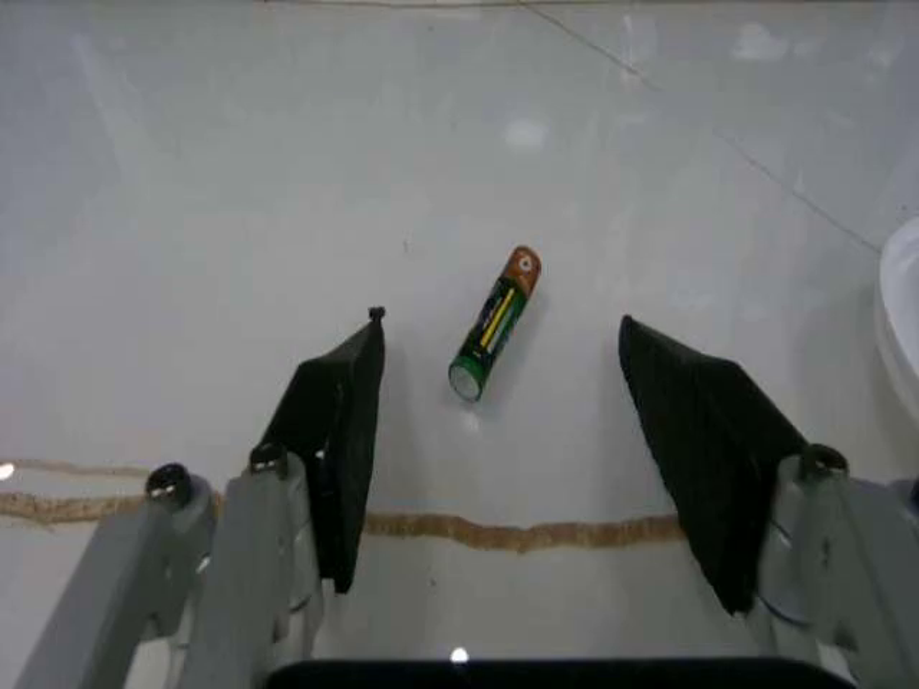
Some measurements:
What length does the small battery located at (493, 340) have?
~4.1 cm
What distance is the white round lid located at (902, 317) from the camera at?
~12.0 cm
I want to know how far the small battery located at (493, 340) is from the camera.
~11.7 cm
